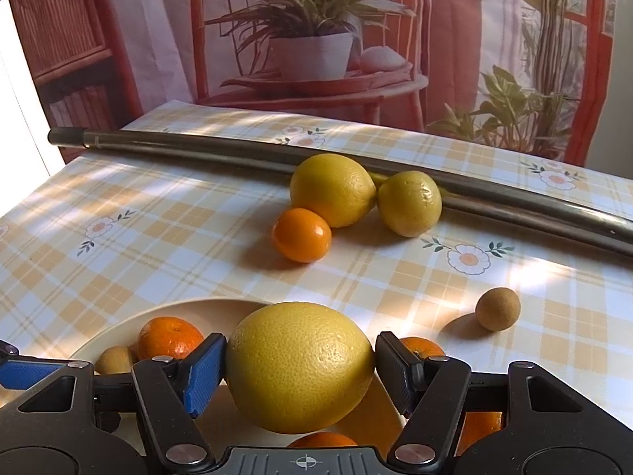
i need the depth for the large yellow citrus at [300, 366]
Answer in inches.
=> 4.7 in.
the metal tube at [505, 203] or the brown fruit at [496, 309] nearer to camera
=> The brown fruit.
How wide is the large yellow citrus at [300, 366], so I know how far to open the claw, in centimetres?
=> 5.0 cm.
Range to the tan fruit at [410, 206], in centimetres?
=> 25.4 cm.
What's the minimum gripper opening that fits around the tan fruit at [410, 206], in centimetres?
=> 4.5 cm.
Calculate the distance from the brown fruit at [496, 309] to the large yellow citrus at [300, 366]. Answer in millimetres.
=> 137 mm.
